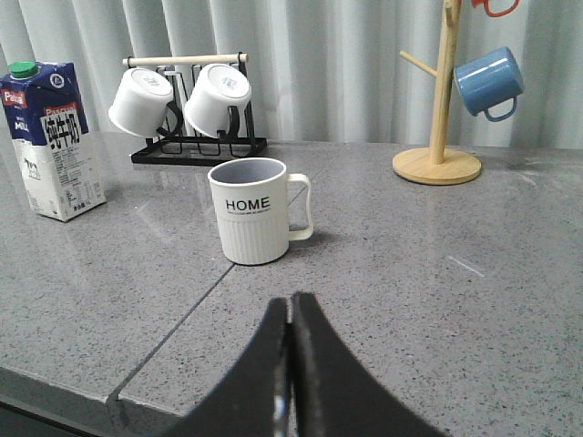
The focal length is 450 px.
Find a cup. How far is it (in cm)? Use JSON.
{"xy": [248, 186], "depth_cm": 43.7}
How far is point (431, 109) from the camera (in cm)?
78.6
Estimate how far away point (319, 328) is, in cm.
9.4
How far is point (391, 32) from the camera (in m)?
0.782
